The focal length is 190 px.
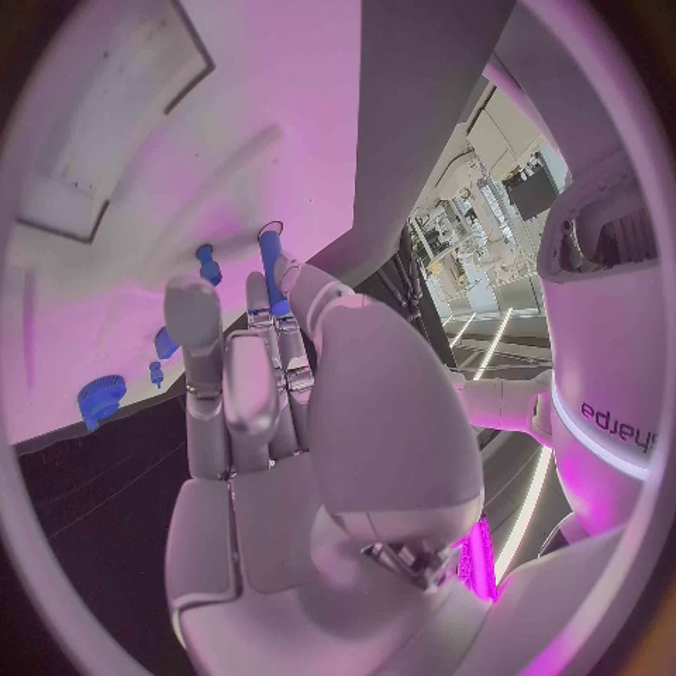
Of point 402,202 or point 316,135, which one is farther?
point 402,202

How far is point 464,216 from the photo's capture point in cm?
263.5

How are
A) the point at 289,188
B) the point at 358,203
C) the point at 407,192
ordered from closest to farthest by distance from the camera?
the point at 289,188 < the point at 358,203 < the point at 407,192

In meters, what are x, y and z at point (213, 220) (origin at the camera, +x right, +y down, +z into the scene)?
(-0.068, -0.054, 0.089)

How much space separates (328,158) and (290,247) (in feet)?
0.267

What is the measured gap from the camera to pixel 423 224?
2975mm

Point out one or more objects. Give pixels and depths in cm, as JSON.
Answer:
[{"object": "slim blue peg", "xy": [271, 262], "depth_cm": 12.3}]

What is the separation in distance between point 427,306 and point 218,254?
57.00 inches

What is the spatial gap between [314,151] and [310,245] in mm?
107

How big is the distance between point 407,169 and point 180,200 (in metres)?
0.217

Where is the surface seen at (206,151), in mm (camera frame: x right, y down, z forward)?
(-53, -63, 55)

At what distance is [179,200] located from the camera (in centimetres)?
6.4

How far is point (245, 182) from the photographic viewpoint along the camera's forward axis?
84 mm

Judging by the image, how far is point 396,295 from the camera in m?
0.650

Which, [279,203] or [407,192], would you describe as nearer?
[279,203]

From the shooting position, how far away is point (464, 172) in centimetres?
163.5

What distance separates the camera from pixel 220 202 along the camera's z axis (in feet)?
0.271

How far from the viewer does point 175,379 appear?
260mm
